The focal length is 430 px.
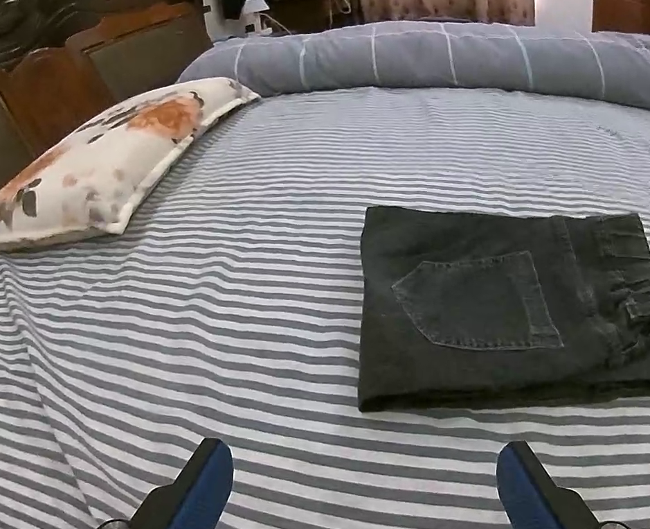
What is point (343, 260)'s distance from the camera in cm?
44.9

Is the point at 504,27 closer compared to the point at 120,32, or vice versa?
the point at 504,27

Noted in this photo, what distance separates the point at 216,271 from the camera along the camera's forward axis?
468 mm

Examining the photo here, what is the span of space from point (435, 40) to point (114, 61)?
0.96 metres

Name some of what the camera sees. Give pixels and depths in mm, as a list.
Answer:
- grey bolster (451, 56): 959 mm
- floral pillow (112, 167): 599 mm
- striped bed (292, 486): 260 mm

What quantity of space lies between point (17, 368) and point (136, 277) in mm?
189

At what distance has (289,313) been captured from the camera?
0.40m

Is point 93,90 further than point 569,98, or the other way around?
point 93,90

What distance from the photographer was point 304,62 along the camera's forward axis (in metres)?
1.05

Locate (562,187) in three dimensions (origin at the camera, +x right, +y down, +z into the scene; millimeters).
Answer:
(327, -119, 525)

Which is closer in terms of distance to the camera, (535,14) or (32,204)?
(32,204)

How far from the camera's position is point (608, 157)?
1.994ft

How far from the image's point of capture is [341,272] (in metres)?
0.43

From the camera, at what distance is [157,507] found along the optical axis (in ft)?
0.25

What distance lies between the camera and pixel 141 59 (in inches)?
49.14

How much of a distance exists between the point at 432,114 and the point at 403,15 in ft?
9.26

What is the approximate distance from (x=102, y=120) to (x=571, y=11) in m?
3.50

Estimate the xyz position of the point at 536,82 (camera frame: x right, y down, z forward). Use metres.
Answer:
(0.518, -0.486, 0.921)
